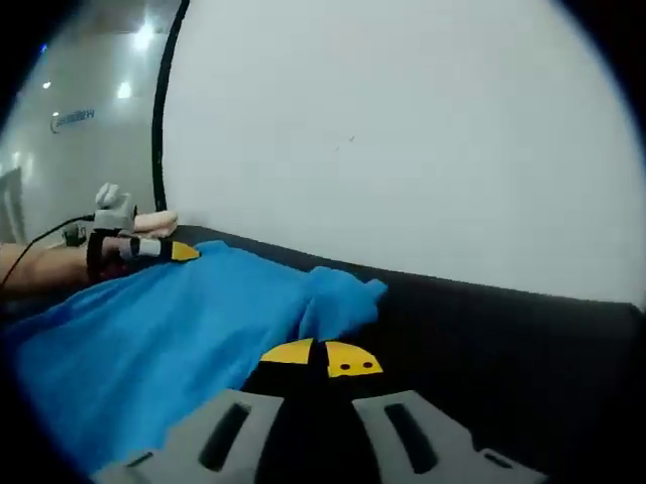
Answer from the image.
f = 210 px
<question>Give me the range from the camera to the spot at pixel 305,118.</question>
<answer>263 millimetres</answer>
<question>What's the z-distance of the spot at pixel 228,343 from the camera?</question>
<answer>128 millimetres</answer>
<question>How far apart are the spot at pixel 427,283 and the spot at pixel 305,118 in real space, point to point?</question>
<answer>267 millimetres</answer>
<question>Checking: how far is the spot at pixel 228,343 from the spot at pixel 400,190?</question>
<answer>223 millimetres</answer>
<question>I want to know how far the spot at pixel 366,365 is from the spot at pixel 432,101.</question>
<answer>244 millimetres</answer>
